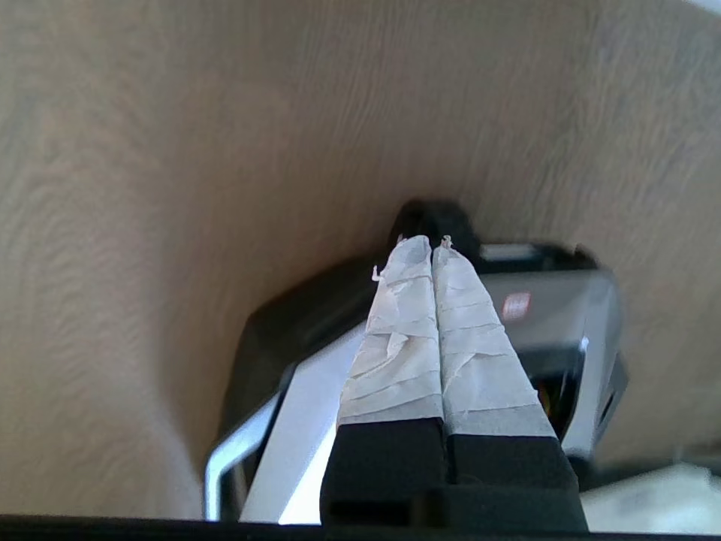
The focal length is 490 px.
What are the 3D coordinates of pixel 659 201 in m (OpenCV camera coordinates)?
(0.552, -0.127, 0.872)

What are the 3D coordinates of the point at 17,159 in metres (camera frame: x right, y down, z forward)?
(-0.338, -0.109, 0.492)

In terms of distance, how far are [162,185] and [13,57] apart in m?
0.170

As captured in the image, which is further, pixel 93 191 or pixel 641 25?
pixel 641 25

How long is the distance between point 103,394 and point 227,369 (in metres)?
0.161

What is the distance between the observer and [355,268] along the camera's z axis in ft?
2.256

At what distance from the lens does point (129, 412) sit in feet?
2.244

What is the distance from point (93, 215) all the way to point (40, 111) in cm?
11.4

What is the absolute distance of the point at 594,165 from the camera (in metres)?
0.774

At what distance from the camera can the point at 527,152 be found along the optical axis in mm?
718

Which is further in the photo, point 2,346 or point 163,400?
point 163,400

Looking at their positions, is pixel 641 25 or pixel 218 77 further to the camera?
pixel 641 25

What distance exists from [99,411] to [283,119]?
46.2 centimetres

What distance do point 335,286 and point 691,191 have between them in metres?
0.720

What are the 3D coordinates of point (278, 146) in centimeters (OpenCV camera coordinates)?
(-9.7, -14.8, 58.4)

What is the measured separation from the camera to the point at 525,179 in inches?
29.12

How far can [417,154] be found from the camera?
25.75 inches

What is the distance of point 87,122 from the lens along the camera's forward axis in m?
0.501

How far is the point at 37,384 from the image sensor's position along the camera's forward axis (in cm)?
61.8

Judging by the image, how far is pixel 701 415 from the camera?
4.549ft

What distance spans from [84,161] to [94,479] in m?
0.475
